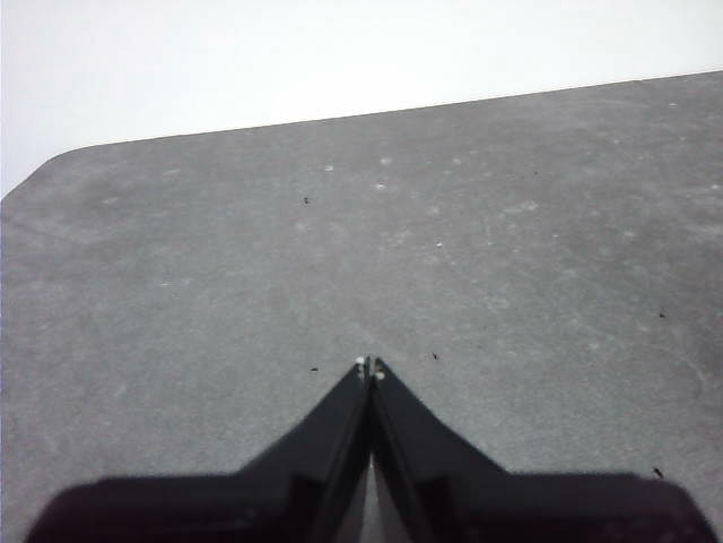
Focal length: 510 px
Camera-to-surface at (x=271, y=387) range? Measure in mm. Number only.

298

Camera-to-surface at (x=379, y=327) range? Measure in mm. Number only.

336

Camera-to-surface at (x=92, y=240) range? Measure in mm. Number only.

475

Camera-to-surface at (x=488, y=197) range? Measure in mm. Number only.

484

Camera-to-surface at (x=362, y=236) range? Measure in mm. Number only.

440

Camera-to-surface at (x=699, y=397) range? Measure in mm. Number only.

266

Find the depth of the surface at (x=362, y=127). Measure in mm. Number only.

698

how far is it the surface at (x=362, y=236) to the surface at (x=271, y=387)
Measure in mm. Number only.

179

